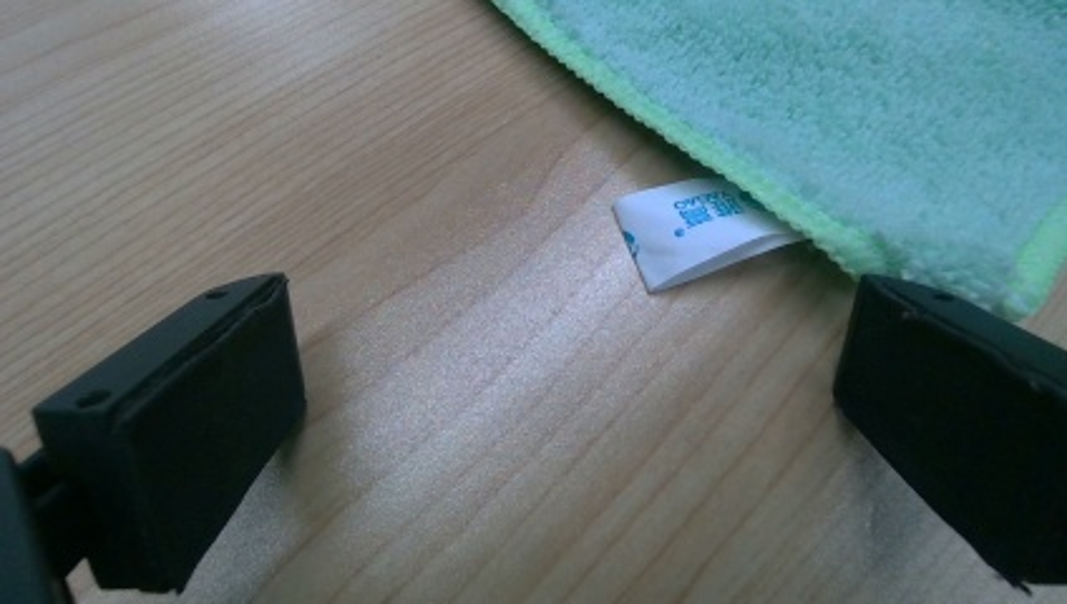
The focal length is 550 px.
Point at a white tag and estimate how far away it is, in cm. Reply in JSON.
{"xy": [695, 225], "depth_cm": 10.4}
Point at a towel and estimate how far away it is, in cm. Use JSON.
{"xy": [871, 109], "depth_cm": 11.7}
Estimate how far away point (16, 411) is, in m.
0.094
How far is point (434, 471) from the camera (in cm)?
9.1
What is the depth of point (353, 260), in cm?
10.6
